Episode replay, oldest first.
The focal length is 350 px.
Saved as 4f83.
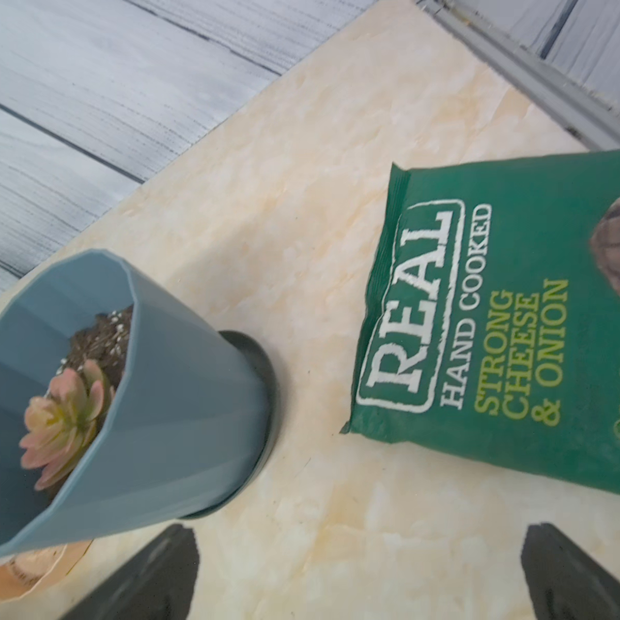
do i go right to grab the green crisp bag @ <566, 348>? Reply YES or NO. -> YES
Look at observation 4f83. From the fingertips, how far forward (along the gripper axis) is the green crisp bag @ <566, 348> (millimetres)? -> 85
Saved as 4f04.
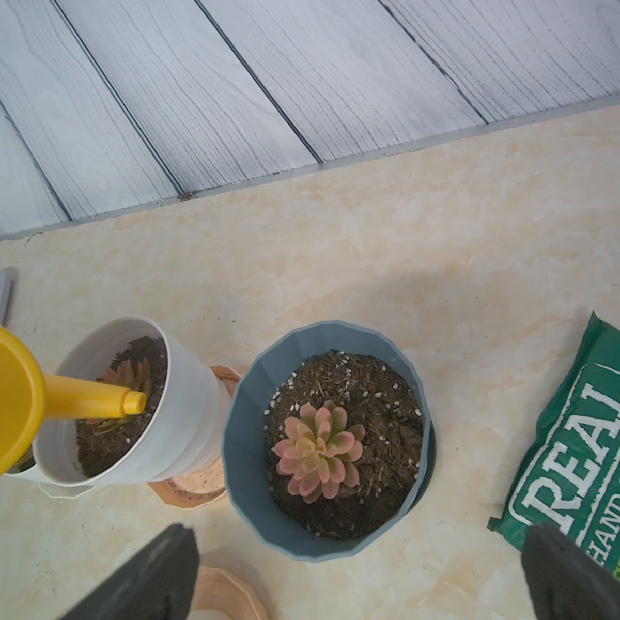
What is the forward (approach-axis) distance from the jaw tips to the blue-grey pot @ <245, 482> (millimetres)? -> 101
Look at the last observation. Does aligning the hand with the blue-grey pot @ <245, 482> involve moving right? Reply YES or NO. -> NO
